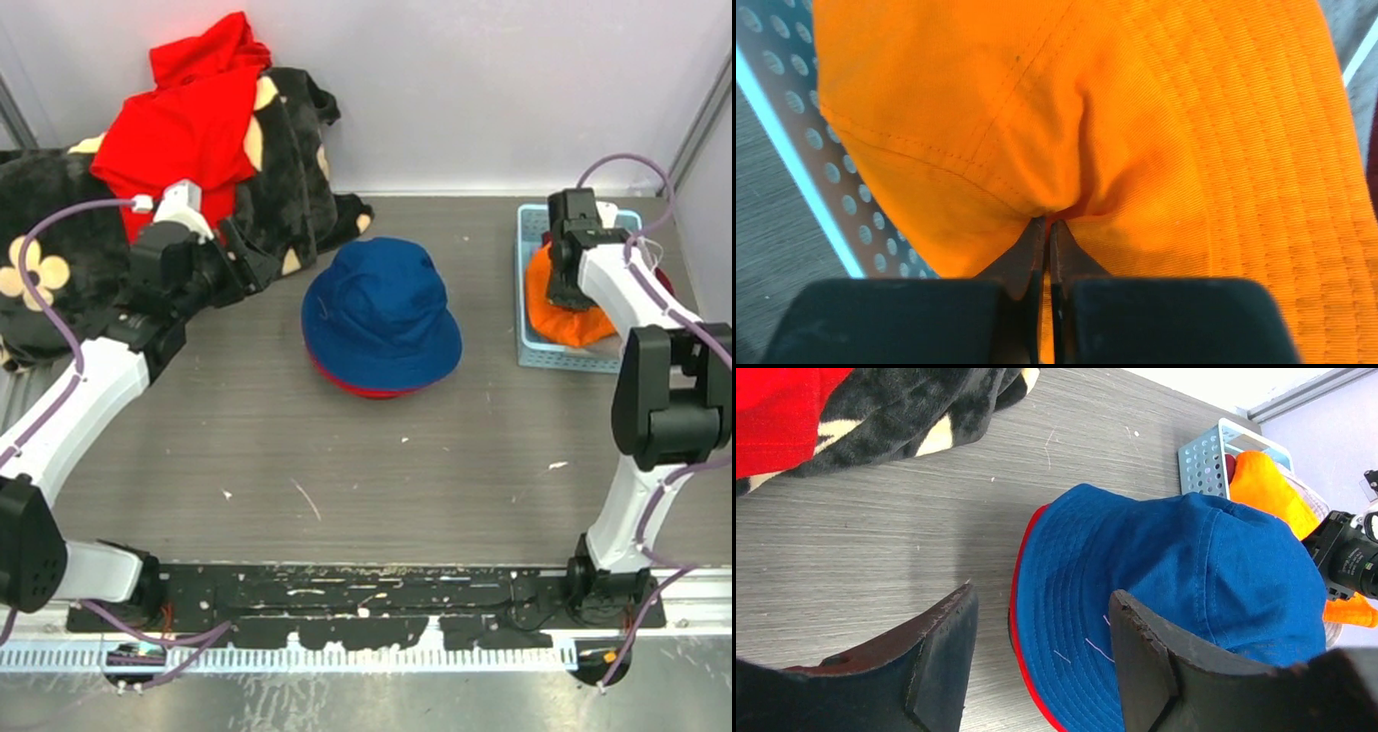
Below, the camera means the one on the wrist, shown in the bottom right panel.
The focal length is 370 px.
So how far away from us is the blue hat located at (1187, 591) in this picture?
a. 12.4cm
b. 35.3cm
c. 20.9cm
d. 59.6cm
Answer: c
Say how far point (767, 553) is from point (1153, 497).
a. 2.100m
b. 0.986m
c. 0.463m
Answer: c
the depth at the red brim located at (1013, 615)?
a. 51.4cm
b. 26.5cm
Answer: b
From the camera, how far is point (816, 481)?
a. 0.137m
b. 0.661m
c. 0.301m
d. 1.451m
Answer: c
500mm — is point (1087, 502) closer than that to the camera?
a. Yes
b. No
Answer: a
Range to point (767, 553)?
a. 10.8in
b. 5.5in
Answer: a
